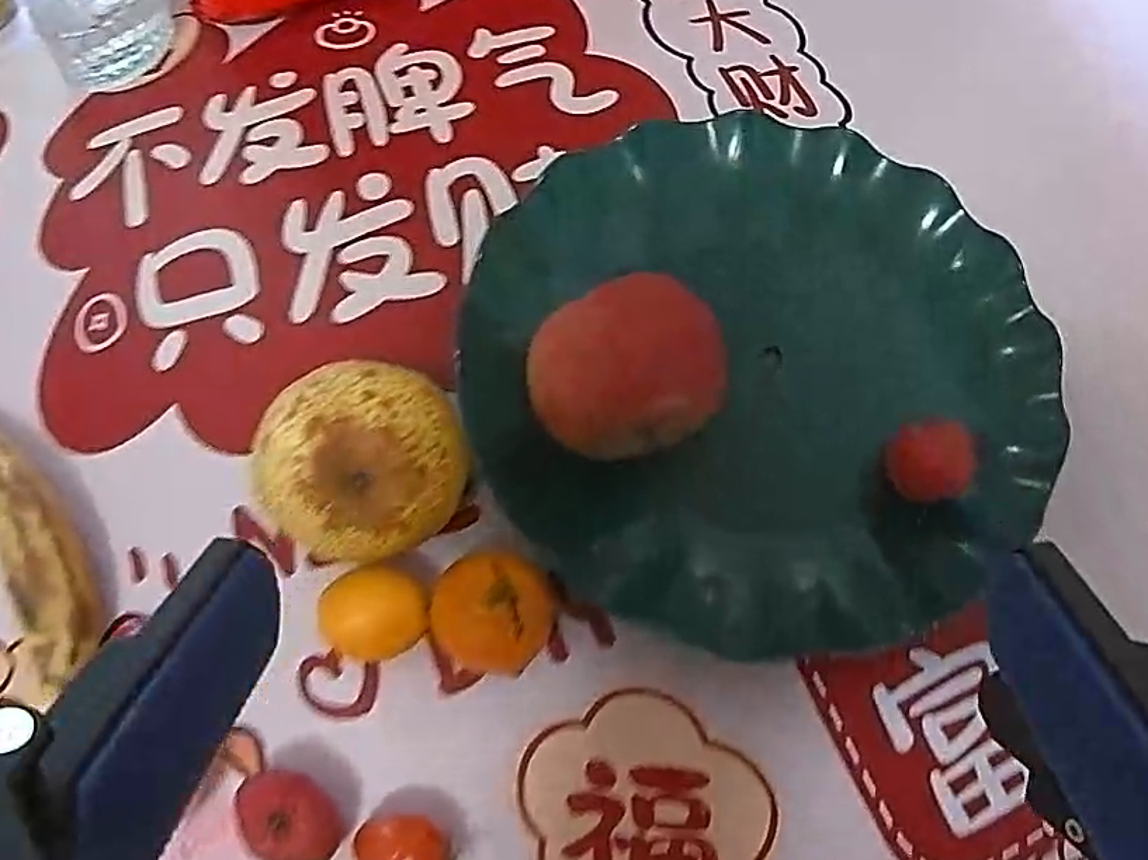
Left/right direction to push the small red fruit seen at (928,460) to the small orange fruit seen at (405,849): left.
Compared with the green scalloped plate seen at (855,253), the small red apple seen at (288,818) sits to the left in the photo.
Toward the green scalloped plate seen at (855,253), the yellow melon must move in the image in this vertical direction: up.
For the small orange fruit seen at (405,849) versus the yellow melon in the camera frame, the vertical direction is down.
